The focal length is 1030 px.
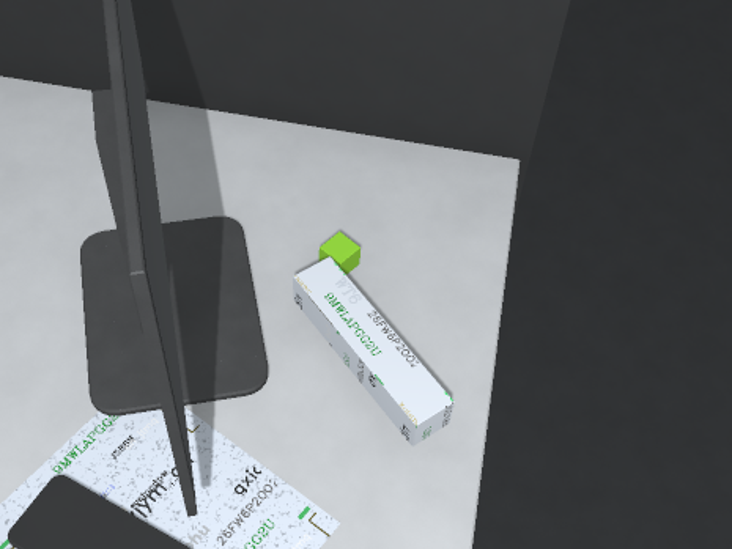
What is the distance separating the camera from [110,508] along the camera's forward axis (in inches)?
35.50

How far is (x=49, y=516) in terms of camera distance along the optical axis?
35.23 inches

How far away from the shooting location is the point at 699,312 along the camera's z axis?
6.935ft

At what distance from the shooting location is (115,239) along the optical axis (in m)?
1.08
